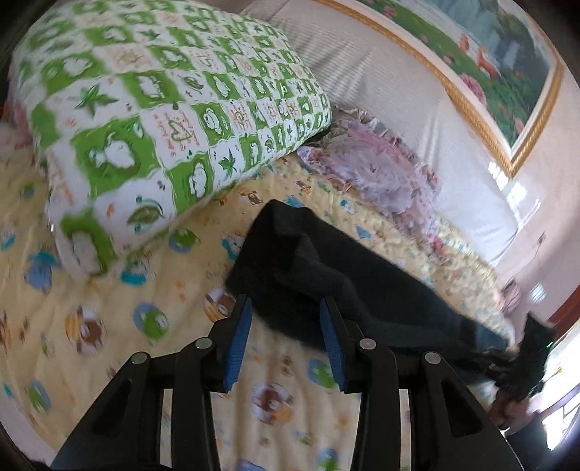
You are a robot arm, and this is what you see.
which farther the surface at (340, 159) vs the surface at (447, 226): the surface at (447, 226)
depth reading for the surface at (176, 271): 15.4 cm
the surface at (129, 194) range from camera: 9.5 cm
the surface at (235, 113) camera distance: 19.1 cm
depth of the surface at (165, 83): 11.2 cm
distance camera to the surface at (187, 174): 13.4 cm
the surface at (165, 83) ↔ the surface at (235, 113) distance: 8.8 cm
